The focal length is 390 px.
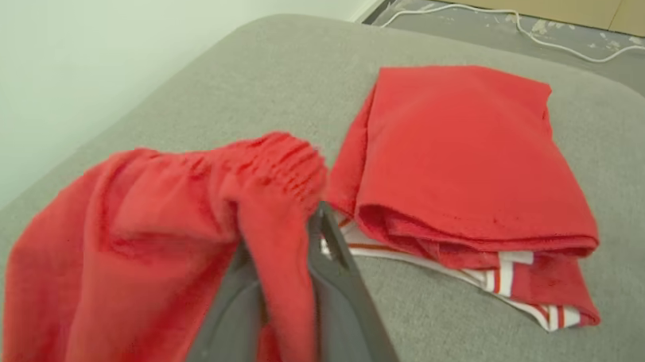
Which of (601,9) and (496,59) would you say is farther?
(601,9)

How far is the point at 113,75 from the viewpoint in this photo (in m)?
0.480

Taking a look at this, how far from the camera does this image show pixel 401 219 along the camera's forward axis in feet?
0.725

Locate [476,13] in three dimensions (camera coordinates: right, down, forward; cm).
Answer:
(47.1, -51.8, 121.6)

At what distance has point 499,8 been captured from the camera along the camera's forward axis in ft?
3.908

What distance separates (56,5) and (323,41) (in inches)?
11.98

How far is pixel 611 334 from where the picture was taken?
23.4 cm

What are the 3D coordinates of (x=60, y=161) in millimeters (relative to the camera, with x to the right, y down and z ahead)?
(-331, -24, 453)

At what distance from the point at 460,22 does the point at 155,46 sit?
974mm

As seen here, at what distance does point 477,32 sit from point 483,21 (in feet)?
0.246

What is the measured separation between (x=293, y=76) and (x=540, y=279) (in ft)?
0.929

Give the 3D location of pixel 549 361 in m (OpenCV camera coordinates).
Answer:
(0.120, 0.097, 0.216)

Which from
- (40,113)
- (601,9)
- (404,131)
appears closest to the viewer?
(404,131)

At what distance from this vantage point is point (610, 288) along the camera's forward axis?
252mm

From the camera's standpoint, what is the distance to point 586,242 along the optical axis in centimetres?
20.7

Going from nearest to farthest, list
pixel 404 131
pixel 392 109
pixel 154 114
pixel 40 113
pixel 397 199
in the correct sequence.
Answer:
1. pixel 397 199
2. pixel 404 131
3. pixel 392 109
4. pixel 154 114
5. pixel 40 113

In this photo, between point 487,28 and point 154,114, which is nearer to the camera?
point 154,114

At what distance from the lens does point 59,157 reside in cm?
45.0

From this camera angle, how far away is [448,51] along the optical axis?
441mm

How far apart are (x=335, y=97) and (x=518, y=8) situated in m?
1.066

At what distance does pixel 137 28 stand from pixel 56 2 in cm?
11.1

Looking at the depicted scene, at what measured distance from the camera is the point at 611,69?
3.292ft

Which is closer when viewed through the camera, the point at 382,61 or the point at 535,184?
the point at 535,184
